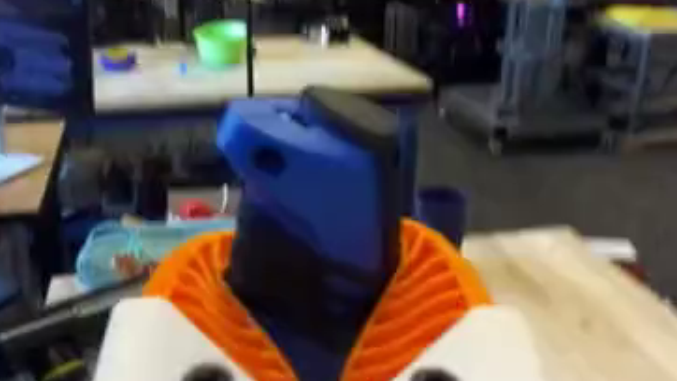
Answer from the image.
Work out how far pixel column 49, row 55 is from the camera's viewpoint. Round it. 139 centimetres
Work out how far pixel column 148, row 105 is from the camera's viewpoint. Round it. 205 centimetres
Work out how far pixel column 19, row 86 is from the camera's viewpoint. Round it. 143 centimetres
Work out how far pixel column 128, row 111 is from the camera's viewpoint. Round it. 204 centimetres
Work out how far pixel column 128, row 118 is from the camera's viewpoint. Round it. 205 centimetres
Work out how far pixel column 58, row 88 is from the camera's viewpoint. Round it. 142 centimetres
